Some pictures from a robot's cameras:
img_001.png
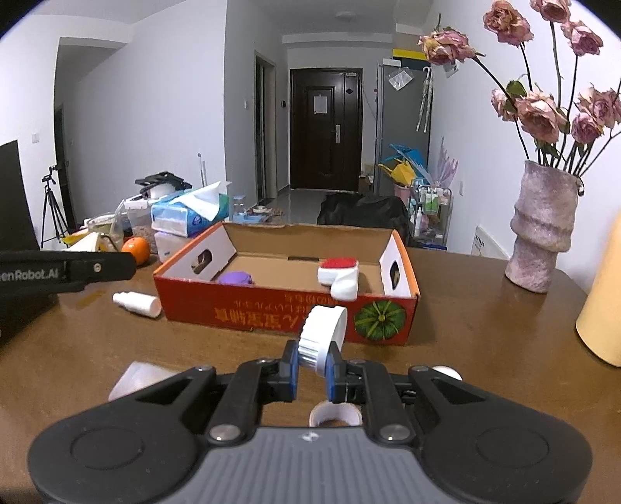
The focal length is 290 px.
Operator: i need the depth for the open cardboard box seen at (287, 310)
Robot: About 0.33 m
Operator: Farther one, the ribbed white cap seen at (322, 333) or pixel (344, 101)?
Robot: Pixel (344, 101)
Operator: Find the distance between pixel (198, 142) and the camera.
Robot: About 2.49 m
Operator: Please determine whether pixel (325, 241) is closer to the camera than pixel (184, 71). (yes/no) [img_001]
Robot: Yes
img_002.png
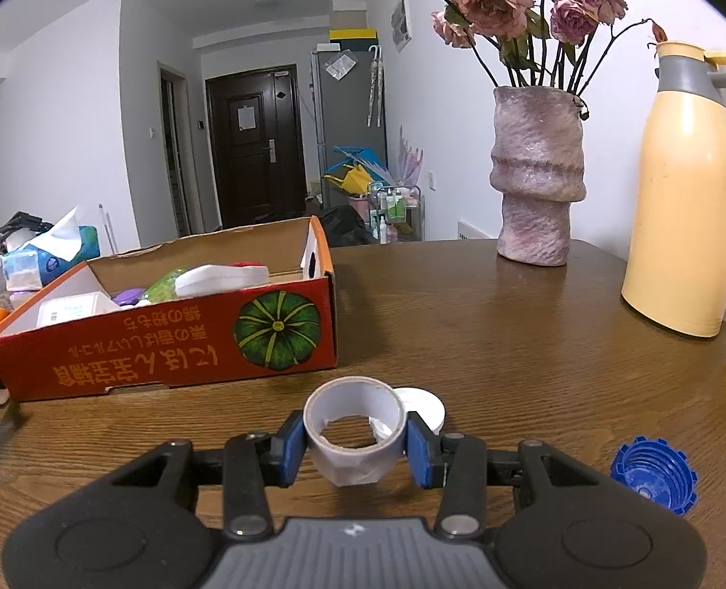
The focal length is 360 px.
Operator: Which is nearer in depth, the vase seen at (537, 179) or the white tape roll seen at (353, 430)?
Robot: The white tape roll
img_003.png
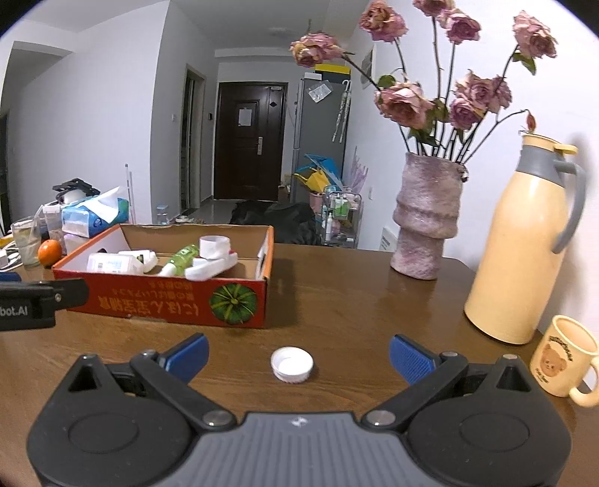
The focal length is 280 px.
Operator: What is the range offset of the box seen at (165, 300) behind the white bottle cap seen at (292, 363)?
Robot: About 0.04 m
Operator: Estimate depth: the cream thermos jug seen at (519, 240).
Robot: About 0.30 m
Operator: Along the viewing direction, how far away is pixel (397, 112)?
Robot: About 0.32 m
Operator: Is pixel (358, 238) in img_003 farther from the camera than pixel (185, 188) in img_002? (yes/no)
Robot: No
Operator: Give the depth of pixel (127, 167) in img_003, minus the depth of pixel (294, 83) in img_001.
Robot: -1.64 m
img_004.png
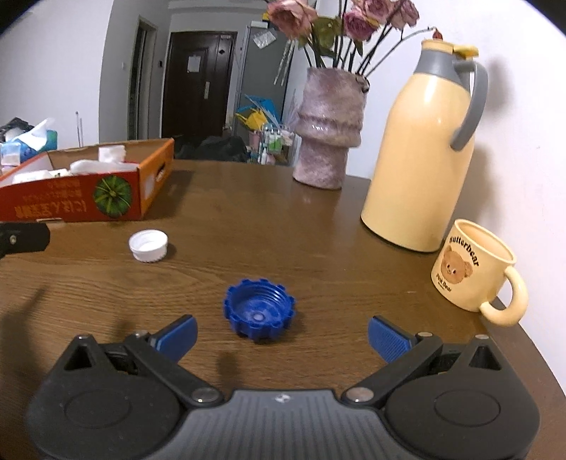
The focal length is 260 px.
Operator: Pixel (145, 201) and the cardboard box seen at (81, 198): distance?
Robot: About 0.09 m
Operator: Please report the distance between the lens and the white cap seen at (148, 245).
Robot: About 0.24 m
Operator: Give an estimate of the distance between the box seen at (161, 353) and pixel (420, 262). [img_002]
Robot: About 0.34 m
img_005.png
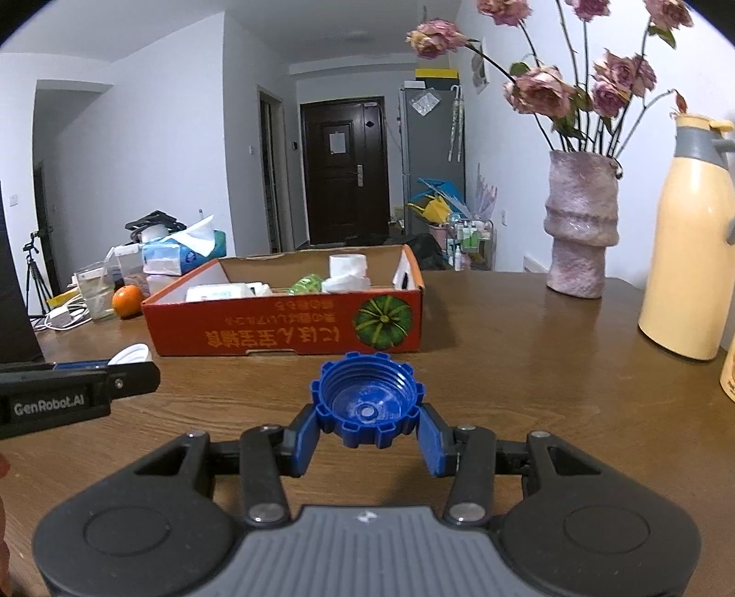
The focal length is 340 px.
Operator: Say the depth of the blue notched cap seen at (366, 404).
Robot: About 0.15 m
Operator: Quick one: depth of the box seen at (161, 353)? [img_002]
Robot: About 0.22 m
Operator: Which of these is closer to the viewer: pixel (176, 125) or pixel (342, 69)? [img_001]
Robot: Pixel (176, 125)
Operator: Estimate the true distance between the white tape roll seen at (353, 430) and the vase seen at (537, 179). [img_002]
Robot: About 0.37 m
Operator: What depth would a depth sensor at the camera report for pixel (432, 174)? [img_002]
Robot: About 1.76 m
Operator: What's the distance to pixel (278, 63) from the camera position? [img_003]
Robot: About 3.69 m
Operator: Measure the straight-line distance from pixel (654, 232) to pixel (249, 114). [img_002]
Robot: About 4.72 m
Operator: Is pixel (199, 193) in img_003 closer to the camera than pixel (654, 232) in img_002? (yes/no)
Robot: No
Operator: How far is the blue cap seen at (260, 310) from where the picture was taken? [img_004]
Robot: About 0.20 m
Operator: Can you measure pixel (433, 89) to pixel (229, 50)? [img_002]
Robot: About 3.60 m
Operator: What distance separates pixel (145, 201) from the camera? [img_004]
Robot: About 0.32 m
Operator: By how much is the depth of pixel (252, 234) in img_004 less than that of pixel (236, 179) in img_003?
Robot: 4.25 m
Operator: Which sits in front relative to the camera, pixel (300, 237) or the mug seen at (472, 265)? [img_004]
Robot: The mug seen at (472, 265)
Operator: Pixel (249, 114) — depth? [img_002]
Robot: About 4.05 m
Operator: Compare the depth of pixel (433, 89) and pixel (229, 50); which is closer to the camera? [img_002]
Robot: Pixel (433, 89)
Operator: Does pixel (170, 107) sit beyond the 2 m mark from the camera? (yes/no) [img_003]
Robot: Yes
